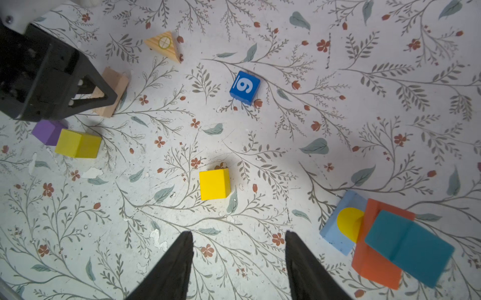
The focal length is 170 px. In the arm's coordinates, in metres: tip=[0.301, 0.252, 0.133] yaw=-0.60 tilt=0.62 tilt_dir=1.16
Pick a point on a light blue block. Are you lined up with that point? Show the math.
Light blue block: at (419, 252)
Going straight down, the gripper lands at: (249, 203)
Offset right in the image ~ 0.112 m
Offset up in the image ~ -0.012 m
Image right, in the arm's axes = (cos(yaw), sin(yaw)) = (cos(-0.60), sin(-0.60)) = (0.825, -0.565)
Image up, in the arm's axes = (-sin(yaw), cos(yaw)) = (0.565, 0.825)
Move = offset right * image right + offset up * image up = 0.112 * (0.825, -0.565) + (-0.012) * (0.565, 0.825) = (0.086, -0.073) m
Goal = tip + move = (0.301, 0.252) + (0.086, -0.073) = (0.387, 0.179) m
Length of the move = sqrt(0.086**2 + (-0.073)**2) = 0.113 m
Lined up (within 0.02 m)? 0.113 >= 0.02, so no
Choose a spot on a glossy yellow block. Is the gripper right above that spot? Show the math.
Glossy yellow block: at (214, 179)
Going straight down, the gripper lands at: (249, 203)
Offset right in the image ~ -0.038 m
Offset up in the image ~ 0.029 m
Image right, in the arm's axes = (cos(yaw), sin(yaw)) = (cos(-0.60), sin(-0.60)) = (0.825, -0.565)
Image up, in the arm's axes = (-sin(yaw), cos(yaw)) = (0.565, 0.825)
Move = offset right * image right + offset up * image up = -0.038 * (0.825, -0.565) + 0.029 * (0.565, 0.825) = (-0.015, 0.045) m
Goal = tip + move = (0.301, 0.252) + (-0.015, 0.045) = (0.286, 0.297) m
Length of the move = sqrt((-0.015)**2 + 0.045**2) = 0.047 m
Lined up (within 0.02 m)? 0.047 >= 0.02, so no
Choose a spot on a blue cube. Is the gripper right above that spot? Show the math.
Blue cube: at (244, 88)
Going straight down, the gripper lands at: (249, 203)
Offset right in the image ~ -0.004 m
Offset up in the image ~ 0.133 m
Image right, in the arm's axes = (cos(yaw), sin(yaw)) = (cos(-0.60), sin(-0.60)) = (0.825, -0.565)
Image up, in the arm's axes = (-sin(yaw), cos(yaw)) = (0.565, 0.825)
Move = offset right * image right + offset up * image up = -0.004 * (0.825, -0.565) + 0.133 * (0.565, 0.825) = (0.072, 0.112) m
Goal = tip + move = (0.301, 0.252) + (0.072, 0.112) = (0.373, 0.364) m
Length of the move = sqrt(0.072**2 + 0.112**2) = 0.133 m
Lined up (within 0.02 m)? 0.133 >= 0.02, so no
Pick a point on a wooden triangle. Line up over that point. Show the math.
Wooden triangle: at (161, 43)
Going straight down, the gripper lands at: (249, 203)
Offset right in the image ~ -0.116 m
Offset up in the image ~ 0.200 m
Image right, in the arm's axes = (cos(yaw), sin(yaw)) = (cos(-0.60), sin(-0.60)) = (0.825, -0.565)
Image up, in the arm's axes = (-sin(yaw), cos(yaw)) = (0.565, 0.825)
Move = offset right * image right + offset up * image up = -0.116 * (0.825, -0.565) + 0.200 * (0.565, 0.825) = (0.017, 0.231) m
Goal = tip + move = (0.301, 0.252) + (0.017, 0.231) = (0.318, 0.483) m
Length of the move = sqrt(0.017**2 + 0.231**2) = 0.232 m
Lined up to begin with (within 0.02 m)? 0.232 >= 0.02, so no
